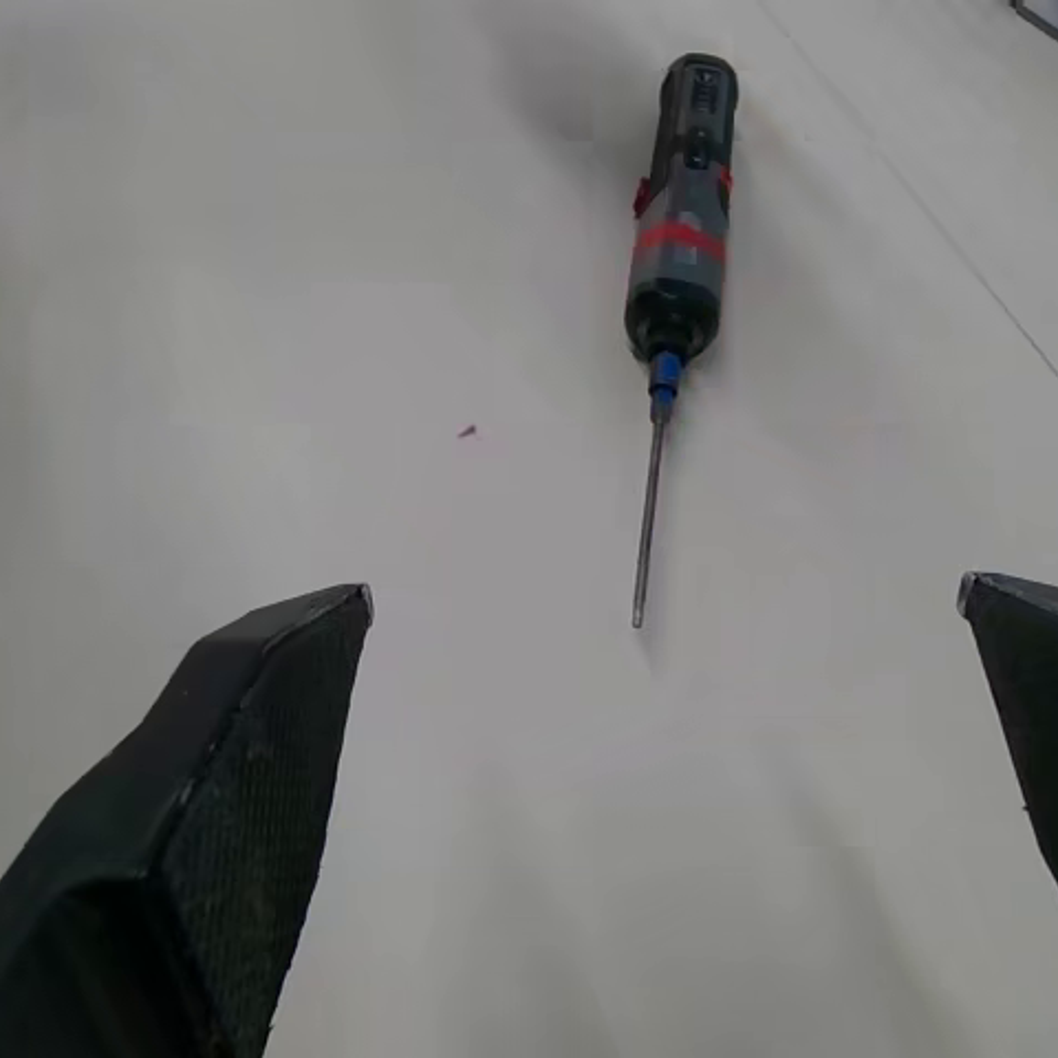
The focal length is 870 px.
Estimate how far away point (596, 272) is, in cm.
32.3
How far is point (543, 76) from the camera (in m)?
0.384
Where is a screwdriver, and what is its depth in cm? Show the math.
Location: (684, 199)
Opposite edges: (629, 336), (708, 344)
Apparent span = sqrt((708 - 629)**2 + (344 - 336)**2) = 79 px
Physical span ~ 2.6 cm
Distance from the camera = focal length * physical span / apparent span = 870 * 2.6 / 79 = 28.6 cm
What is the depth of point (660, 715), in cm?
23.1
